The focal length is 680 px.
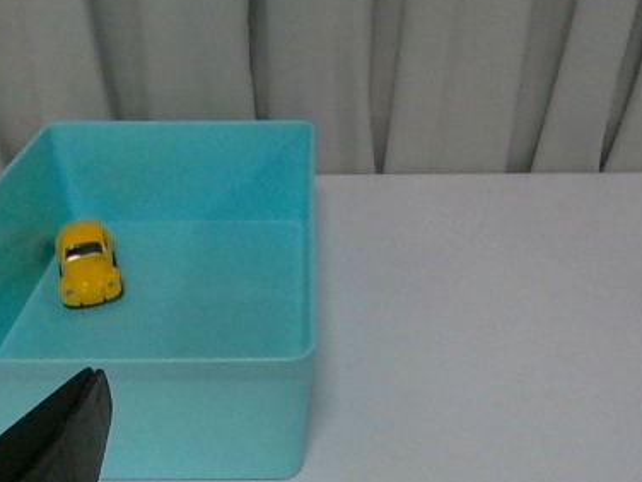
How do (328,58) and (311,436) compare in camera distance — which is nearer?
(311,436)

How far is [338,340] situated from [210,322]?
98 millimetres

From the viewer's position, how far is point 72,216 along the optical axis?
623 mm

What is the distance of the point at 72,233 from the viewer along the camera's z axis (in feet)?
1.749

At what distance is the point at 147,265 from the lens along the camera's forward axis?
1.954ft

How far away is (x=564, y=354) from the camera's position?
1.630 ft

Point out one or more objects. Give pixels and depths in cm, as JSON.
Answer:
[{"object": "car", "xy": [87, 265], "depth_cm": 51.4}]

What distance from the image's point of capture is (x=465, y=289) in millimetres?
573

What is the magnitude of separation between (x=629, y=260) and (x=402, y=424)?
0.307m

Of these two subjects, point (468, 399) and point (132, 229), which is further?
point (132, 229)

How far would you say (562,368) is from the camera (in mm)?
484

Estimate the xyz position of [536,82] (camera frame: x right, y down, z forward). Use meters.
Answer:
(0.215, -0.157, 0.678)

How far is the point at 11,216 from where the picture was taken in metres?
0.514

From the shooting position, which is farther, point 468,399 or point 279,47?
point 279,47

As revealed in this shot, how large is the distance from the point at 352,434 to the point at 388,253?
23.7 centimetres

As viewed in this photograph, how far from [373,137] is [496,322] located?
9.83 inches

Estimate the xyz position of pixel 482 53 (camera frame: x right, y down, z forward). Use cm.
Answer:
(15.4, -17.8, 64.8)

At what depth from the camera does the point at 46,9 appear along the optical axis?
604 millimetres
